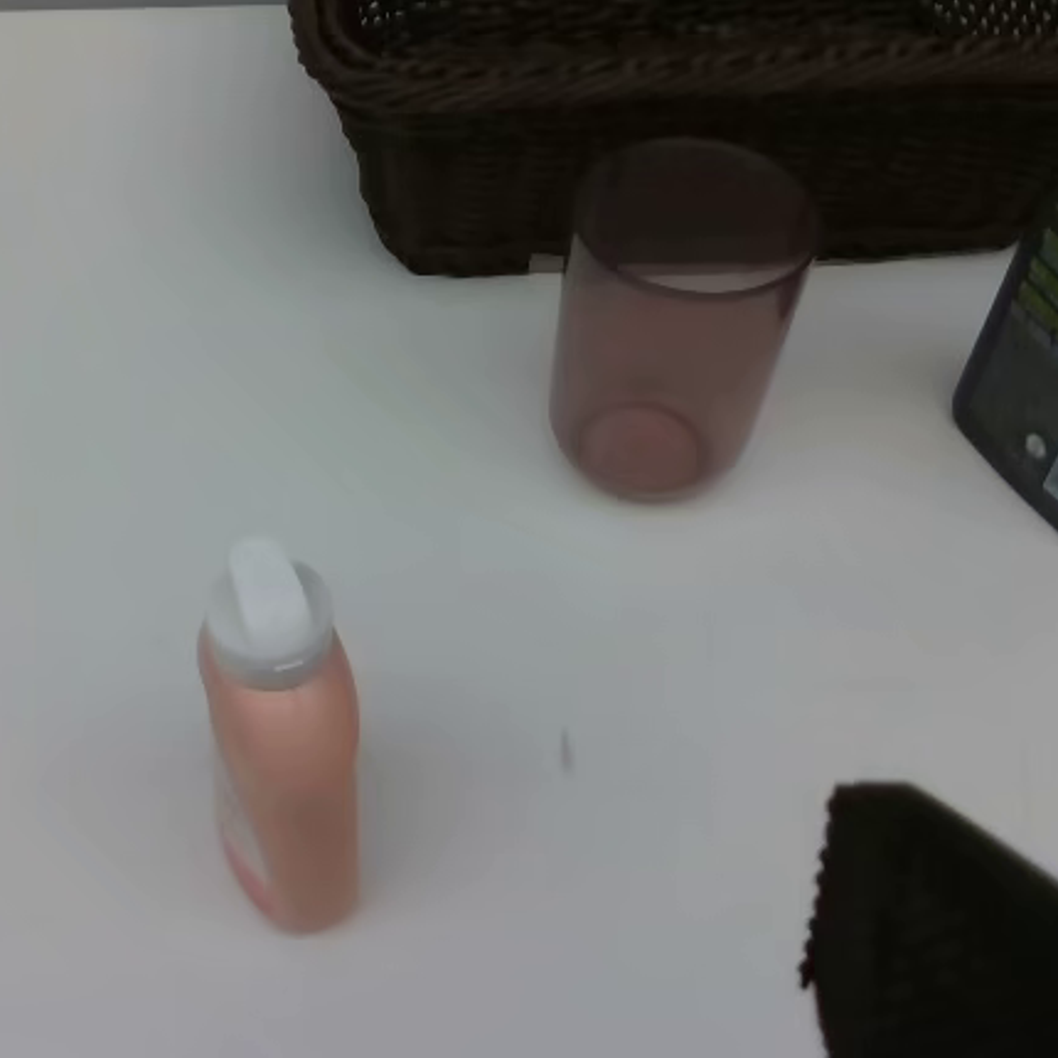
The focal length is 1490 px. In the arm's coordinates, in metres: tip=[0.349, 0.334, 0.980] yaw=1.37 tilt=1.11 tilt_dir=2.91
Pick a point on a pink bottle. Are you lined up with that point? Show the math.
Pink bottle: at (281, 734)
Spot straight below the gripper: below the image
Error right in the image ≈ 0.001 m
Error up in the image ≈ 0.106 m
Image right, in the arm's axes = (cos(yaw), sin(yaw)) = (cos(1.37), sin(1.37)) = (0.199, 0.980)
Image up, in the arm's axes = (-sin(yaw), cos(yaw)) = (-0.980, 0.199)
Move = error right · image right + error up · image up = 0.001 · (0.199, 0.980) + 0.106 · (-0.980, 0.199) = (-0.104, 0.022) m
Target = tip + move = (0.349, 0.334) + (-0.104, 0.022) = (0.245, 0.356) m
Distance to move = √((-0.104)² + 0.022²) = 0.106 m
Lined up (within 0.02 m)? 0.106 ≥ 0.02, so no
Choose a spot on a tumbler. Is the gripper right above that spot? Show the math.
Tumbler: at (677, 318)
Spot straight below the gripper: below the image
Error right in the image ≈ 0.107 m
Error up in the image ≈ 0.235 m
Image right, in the arm's axes = (cos(yaw), sin(yaw)) = (cos(1.37), sin(1.37)) = (0.199, 0.980)
Image up, in the arm's axes = (-sin(yaw), cos(yaw)) = (-0.980, 0.199)
Move = error right · image right + error up · image up = 0.107 · (0.199, 0.980) + 0.235 · (-0.980, 0.199) = (-0.209, 0.152) m
Target = tip + move = (0.349, 0.334) + (-0.209, 0.152) = (0.140, 0.486) m
Distance to move = √((-0.209)² + 0.152²) = 0.258 m
Lined up (within 0.02 m)? 0.258 ≥ 0.02, so no
